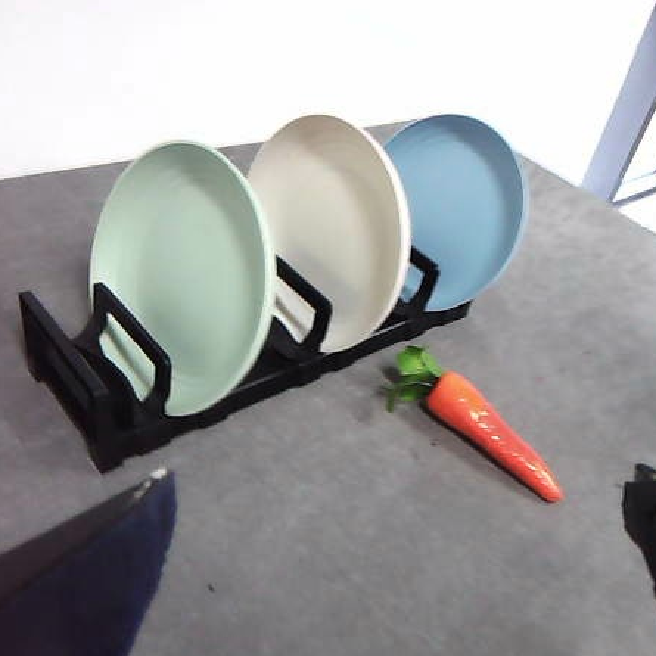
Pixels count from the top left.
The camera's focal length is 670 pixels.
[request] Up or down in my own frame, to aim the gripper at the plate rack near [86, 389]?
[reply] Down.
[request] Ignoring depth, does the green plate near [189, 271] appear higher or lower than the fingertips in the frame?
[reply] Higher.
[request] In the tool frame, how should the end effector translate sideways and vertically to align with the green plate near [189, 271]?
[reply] Left: 0.171 m / down: 0.053 m.
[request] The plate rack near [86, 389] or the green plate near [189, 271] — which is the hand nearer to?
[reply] The plate rack.
